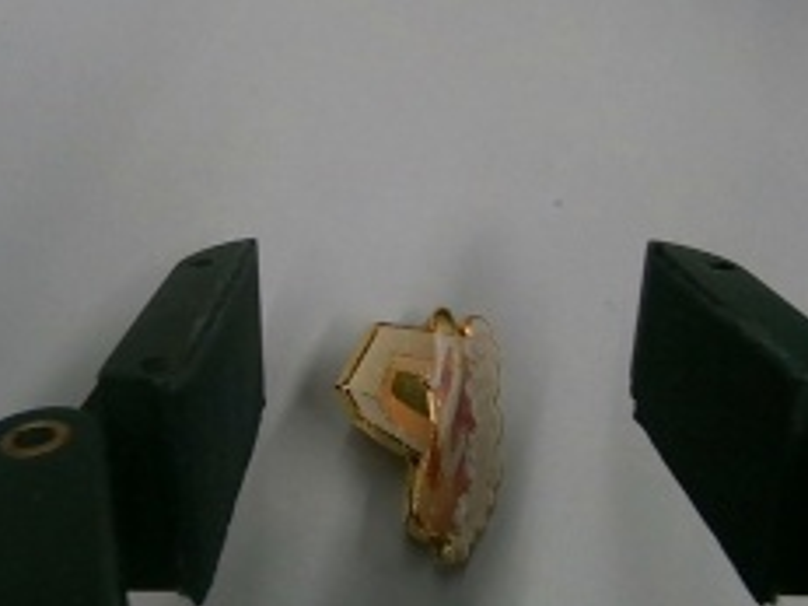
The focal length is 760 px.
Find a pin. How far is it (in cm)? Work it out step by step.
Location: (417, 380)
Edge pixels: (396, 327), (489, 511)
Size in the image = √((489 − 396)² + (511 − 327)²) = 206 px
Real size ≈ 3.1 cm
Depth = focal length × real size ÷ size in the image = 760 × 3.1 ÷ 206 = 11.4 cm
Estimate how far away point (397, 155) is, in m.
0.146
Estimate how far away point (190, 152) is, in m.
0.135
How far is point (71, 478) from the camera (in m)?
0.059
